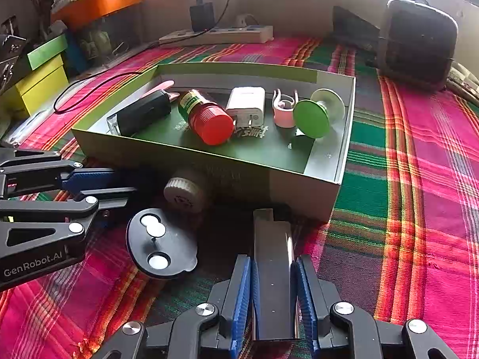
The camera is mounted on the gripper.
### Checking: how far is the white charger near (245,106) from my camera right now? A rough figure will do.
19 centimeters.

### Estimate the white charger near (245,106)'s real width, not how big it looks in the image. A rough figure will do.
3 centimeters.

